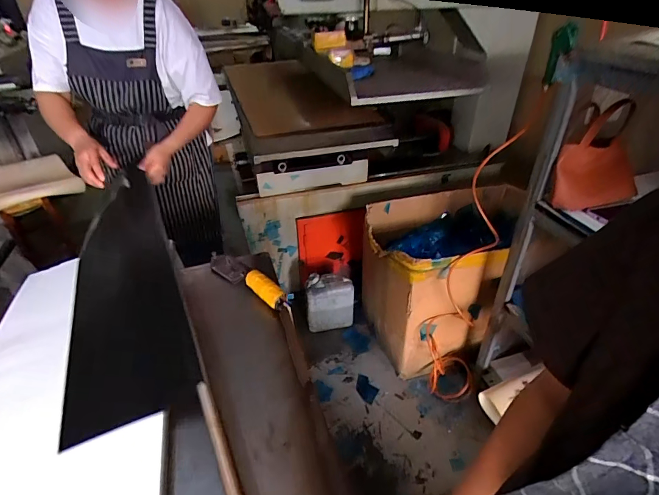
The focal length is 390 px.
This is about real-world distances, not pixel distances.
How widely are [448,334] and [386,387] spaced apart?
0.32 meters

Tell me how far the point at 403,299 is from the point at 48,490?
1.06m

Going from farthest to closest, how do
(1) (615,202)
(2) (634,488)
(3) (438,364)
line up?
(3) (438,364) → (1) (615,202) → (2) (634,488)

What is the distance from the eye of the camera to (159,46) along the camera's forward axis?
106.4 centimetres

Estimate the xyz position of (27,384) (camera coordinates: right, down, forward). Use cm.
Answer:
(-47.6, 21.7, 62.0)

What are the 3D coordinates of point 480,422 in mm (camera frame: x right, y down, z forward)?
(546, 630, 1418)

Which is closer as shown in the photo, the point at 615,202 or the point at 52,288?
the point at 52,288

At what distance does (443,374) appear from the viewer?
4.776ft

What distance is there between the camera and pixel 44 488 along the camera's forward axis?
0.49 meters

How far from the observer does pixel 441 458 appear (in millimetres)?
1297

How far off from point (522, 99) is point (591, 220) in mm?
1705

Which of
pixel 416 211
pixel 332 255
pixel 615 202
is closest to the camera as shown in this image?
pixel 615 202

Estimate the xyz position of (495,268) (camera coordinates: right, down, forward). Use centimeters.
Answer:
(56.9, 7.2, 134.7)

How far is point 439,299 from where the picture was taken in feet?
4.46

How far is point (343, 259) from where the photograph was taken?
6.465 feet

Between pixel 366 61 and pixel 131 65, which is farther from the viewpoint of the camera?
pixel 366 61

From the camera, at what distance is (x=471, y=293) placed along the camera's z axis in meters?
1.38

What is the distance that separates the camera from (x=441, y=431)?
138.4 centimetres

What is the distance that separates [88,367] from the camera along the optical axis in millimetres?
716

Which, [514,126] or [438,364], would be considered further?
[514,126]

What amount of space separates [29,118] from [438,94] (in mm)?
2237

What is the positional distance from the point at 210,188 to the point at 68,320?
88.1 cm

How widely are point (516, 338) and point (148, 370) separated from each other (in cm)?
123.9
